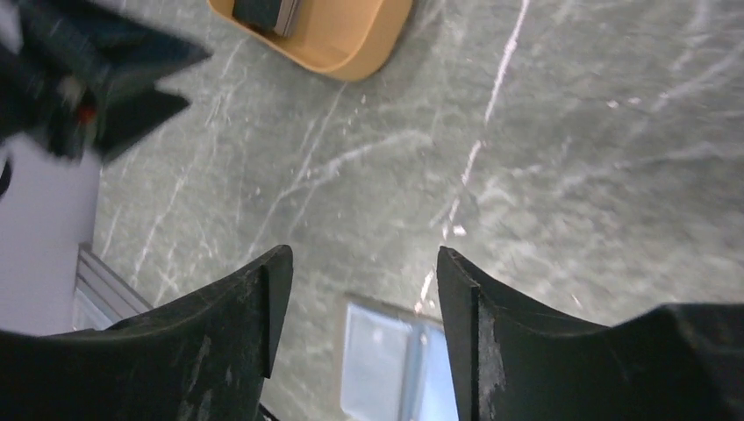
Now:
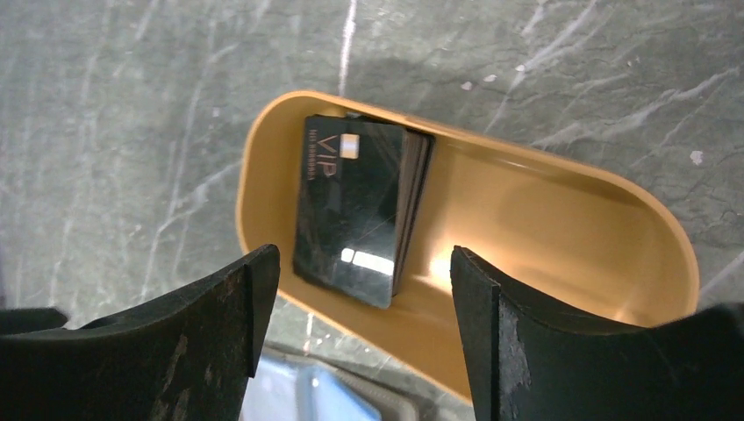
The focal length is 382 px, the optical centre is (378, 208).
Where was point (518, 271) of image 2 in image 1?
[638, 255]
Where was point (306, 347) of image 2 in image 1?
[417, 308]
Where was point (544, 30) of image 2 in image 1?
[689, 68]
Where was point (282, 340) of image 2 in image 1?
[395, 300]
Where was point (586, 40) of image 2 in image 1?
[725, 80]
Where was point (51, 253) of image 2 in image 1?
[154, 207]
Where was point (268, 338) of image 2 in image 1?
[379, 298]
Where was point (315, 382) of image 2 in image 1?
[423, 340]
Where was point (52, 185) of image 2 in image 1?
[170, 146]
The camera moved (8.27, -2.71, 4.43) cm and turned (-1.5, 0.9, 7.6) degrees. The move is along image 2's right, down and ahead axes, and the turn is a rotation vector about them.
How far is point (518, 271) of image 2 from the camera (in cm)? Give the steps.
Same point in image 1: (638, 255)
Lens distortion: small
With the camera's turn undone = (638, 255) rotated by (1.5, -0.9, -7.6) degrees = (632, 211)
Shift in x = 632 − 518 = 114 px
Pixels from centre = 632 − 378 = 254 px
Depth = (focal length × move right − pixels from centre × move ahead) ÷ shift = (382 × 8.27 − 254 × 4.43) ÷ 114 = (3159.14 − 1125.22) ÷ 114 = 2033.92 ÷ 114 = 17.8 cm
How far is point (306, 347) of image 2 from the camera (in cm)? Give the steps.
Same point in image 1: (417, 308)
Lens distortion: small
With the camera's turn undone = (417, 308) rotated by (1.5, -0.9, -7.6) degrees = (423, 292)
Shift in x = 423 − 306 = 117 px
Pixels from centre = 423 − 378 = 45 px
Depth = (focal length × move right − pixels from centre × move ahead) ÷ shift = (382 × 8.27 − 45 × 4.43) ÷ 117 = (3159.14 − 199.35) ÷ 117 = 2959.79 ÷ 117 = 25.3 cm
